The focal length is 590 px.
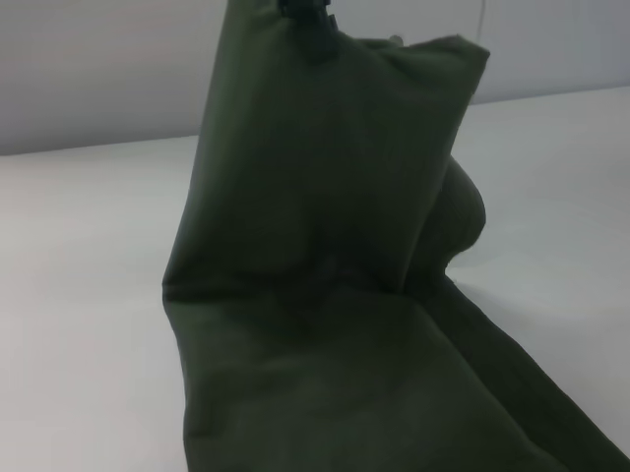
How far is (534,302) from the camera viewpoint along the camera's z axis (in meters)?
0.503

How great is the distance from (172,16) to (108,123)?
16.9 centimetres

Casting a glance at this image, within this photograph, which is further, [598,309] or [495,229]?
[495,229]

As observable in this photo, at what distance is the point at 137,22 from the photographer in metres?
0.777

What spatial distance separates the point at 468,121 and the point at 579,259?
416 mm

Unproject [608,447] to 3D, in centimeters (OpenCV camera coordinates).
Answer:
(17.1, 12.5, 35.7)

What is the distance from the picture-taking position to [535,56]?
100.7 cm

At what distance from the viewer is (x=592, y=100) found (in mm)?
1026

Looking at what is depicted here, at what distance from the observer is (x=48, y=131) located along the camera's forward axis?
806 mm

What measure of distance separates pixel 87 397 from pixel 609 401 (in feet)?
1.143

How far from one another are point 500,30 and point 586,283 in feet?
1.874

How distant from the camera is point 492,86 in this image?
1015 millimetres

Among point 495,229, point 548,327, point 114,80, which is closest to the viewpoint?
point 548,327

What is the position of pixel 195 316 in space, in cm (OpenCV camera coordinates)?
(-9.4, 5.9, 45.0)

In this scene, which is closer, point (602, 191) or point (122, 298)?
point (122, 298)

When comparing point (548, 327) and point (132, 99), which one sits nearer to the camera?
point (548, 327)

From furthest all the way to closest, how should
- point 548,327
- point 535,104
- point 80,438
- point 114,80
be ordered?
point 535,104, point 114,80, point 548,327, point 80,438

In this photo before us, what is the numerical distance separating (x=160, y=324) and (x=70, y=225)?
20.6cm

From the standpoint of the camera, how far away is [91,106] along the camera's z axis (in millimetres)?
808

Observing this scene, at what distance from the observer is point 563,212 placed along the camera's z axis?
0.652 meters

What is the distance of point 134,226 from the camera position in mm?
611

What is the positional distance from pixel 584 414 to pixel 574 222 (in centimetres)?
30.2

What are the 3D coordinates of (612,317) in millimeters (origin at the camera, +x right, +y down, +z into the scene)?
(236, 64, 486)
